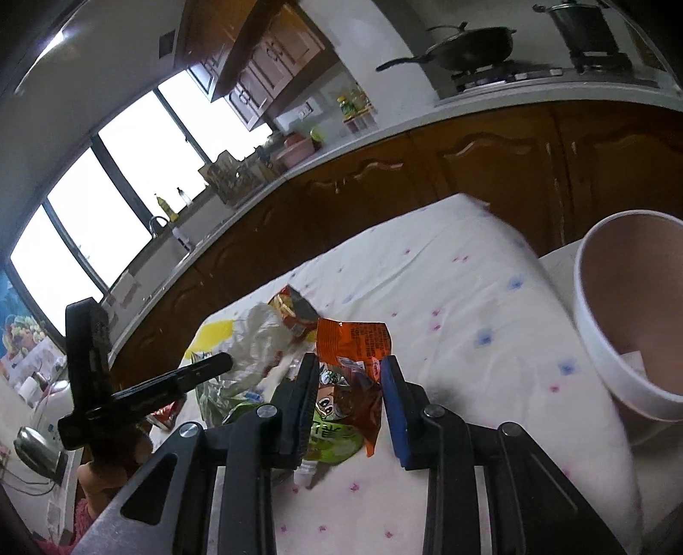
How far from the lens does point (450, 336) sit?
20.5cm

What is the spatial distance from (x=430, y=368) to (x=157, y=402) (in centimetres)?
20.1

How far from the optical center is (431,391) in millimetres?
177

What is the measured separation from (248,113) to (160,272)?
4.166 ft

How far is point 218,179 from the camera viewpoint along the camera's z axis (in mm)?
1482

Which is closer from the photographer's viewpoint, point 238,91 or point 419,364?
point 419,364

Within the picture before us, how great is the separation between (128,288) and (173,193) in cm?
74.1

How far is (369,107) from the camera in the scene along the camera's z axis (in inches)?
41.61

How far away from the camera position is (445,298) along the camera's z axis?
9.39 inches

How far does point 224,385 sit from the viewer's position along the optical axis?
0.760 feet

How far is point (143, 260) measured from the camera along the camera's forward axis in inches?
56.24

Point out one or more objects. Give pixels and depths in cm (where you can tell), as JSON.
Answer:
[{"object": "white bin", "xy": [599, 333]}, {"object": "orange snack wrapper", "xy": [354, 342], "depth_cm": 13.8}]

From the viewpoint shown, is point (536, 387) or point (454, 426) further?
point (536, 387)

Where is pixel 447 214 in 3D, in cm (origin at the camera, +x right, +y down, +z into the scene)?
(14.8, -9.0, 34.5)

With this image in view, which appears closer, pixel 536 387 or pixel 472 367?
pixel 536 387

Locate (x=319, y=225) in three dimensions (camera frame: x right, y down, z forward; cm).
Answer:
(-12.4, -30.0, 149.9)

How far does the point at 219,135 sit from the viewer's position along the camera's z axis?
1709 mm

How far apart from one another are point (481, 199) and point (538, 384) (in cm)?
68.8
